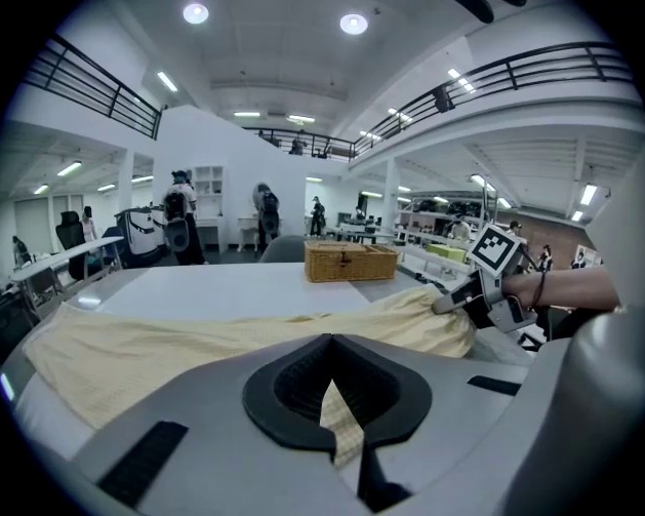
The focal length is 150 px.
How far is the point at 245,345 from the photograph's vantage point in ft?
0.672

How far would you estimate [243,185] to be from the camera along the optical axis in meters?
3.189

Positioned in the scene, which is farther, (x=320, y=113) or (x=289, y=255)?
(x=320, y=113)

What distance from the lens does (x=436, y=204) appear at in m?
2.365

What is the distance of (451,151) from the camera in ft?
6.377

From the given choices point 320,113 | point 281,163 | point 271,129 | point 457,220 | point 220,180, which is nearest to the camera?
point 457,220

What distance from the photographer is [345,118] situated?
17.757ft

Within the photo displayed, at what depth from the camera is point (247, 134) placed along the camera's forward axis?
2.874 metres

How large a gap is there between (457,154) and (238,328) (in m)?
3.770

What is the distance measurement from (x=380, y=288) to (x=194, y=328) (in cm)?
46.2

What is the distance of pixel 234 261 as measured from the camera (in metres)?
2.651

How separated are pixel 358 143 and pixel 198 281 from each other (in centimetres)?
645.7

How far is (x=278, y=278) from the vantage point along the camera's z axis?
465 millimetres

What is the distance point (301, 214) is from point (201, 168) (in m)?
2.640

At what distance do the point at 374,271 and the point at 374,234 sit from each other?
1324 millimetres

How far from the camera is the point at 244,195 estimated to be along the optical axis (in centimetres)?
326.6

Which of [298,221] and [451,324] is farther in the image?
[298,221]

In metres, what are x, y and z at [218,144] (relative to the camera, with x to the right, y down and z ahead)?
(-2.390, -2.594, 2.712)

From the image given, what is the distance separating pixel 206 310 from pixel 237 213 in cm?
368.0

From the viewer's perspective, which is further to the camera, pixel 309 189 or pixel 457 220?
pixel 309 189

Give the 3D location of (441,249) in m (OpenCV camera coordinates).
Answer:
(2.760, -0.192, 3.058)

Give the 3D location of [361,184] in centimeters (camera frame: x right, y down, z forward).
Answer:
(171.9, -330.7, 641.3)

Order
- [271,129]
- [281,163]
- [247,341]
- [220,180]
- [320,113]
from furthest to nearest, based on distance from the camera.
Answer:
[320,113] > [271,129] > [281,163] > [220,180] > [247,341]
